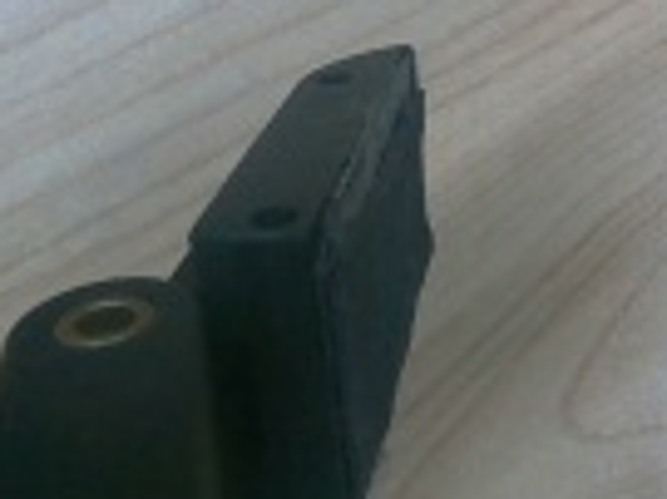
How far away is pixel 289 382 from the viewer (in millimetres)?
83

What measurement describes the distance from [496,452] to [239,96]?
2.35 inches

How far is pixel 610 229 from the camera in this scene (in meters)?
0.146

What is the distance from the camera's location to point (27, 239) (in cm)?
15.4

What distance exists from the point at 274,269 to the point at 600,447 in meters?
0.082

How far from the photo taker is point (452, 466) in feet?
0.487

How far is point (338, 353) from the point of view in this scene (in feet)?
0.269

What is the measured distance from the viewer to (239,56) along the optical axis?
0.497ft

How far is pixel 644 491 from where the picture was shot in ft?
0.478

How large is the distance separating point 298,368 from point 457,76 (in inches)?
3.01

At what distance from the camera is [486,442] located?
148 millimetres

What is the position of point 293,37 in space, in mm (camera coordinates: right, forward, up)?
(-5, 151, 29)

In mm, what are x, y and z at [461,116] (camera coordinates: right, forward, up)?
(18, 149, 19)

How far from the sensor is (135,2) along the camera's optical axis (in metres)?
0.153

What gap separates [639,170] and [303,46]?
0.050m

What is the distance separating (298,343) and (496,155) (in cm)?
7.4

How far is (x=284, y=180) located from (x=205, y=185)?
2.59 inches

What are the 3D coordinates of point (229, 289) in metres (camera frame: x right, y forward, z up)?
(-0.007, 0.082, -0.003)
